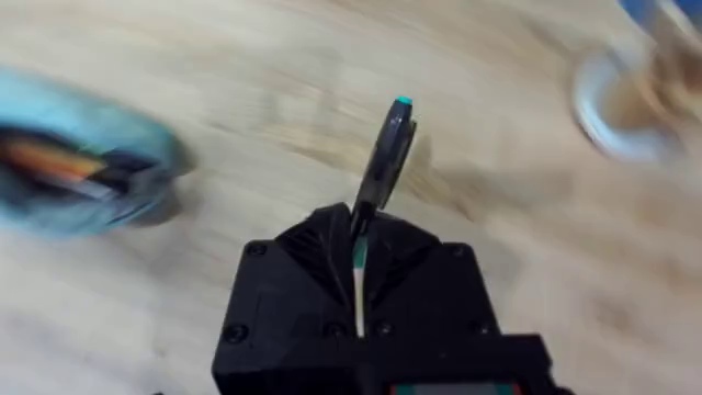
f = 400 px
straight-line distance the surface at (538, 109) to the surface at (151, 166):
0.329 metres
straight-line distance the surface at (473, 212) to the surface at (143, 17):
0.343 metres
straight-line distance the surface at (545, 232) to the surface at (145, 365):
0.371 metres
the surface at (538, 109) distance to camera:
0.347 metres
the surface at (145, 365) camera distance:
0.357 metres
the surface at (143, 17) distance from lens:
0.362 metres
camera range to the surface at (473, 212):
0.348 metres
